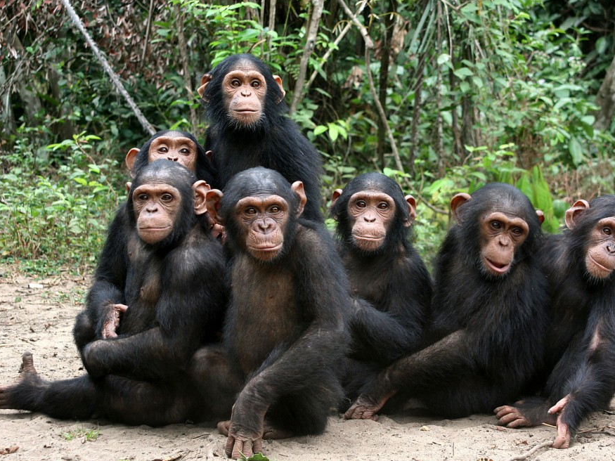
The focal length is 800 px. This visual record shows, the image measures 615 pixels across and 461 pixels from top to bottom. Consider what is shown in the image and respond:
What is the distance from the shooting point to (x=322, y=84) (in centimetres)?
1146

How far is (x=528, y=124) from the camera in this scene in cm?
1064

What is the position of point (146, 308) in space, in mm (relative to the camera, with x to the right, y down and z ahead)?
(-1036, 500, 5170)

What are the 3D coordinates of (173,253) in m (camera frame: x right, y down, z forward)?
(-0.83, 0.14, 4.96)

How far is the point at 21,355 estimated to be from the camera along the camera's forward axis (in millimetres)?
6555

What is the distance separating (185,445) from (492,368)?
212 centimetres

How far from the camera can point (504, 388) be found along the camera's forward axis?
5.50m

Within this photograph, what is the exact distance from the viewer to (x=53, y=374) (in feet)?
20.1

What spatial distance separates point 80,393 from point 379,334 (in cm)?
201

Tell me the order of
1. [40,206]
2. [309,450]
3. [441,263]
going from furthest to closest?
1. [40,206]
2. [441,263]
3. [309,450]

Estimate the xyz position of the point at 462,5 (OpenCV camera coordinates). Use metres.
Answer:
(1.95, -2.84, 10.00)

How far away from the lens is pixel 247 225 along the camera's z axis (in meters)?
4.73

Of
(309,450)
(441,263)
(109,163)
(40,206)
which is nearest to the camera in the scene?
(309,450)

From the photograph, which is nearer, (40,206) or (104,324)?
(104,324)

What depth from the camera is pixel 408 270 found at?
5.87 meters

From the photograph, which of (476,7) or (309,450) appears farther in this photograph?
(476,7)

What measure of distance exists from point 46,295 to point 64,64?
5317mm

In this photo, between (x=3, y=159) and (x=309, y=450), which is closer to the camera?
(x=309, y=450)

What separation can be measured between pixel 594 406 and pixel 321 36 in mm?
5823

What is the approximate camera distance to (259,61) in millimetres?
6500

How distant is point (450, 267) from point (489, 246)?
0.45 m

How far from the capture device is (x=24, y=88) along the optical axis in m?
12.9

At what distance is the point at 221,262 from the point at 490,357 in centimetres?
193
